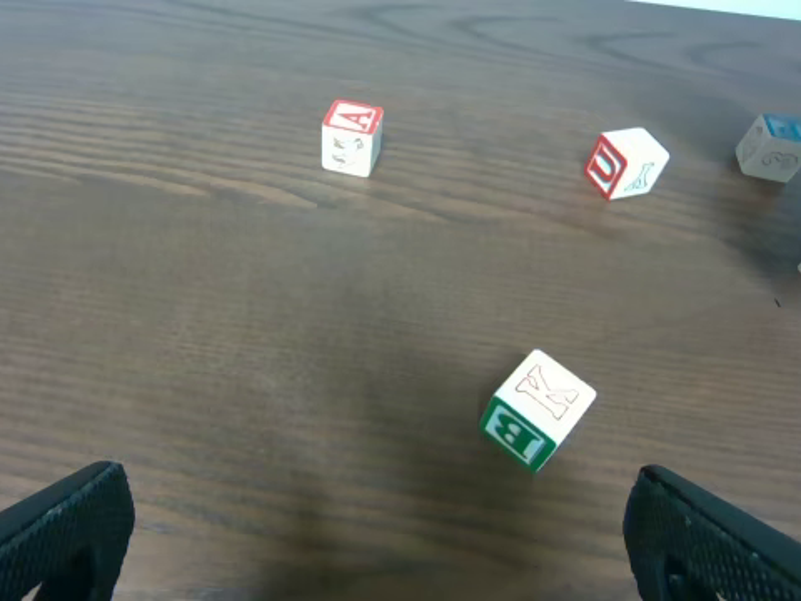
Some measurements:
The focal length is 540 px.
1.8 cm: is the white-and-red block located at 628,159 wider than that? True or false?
true
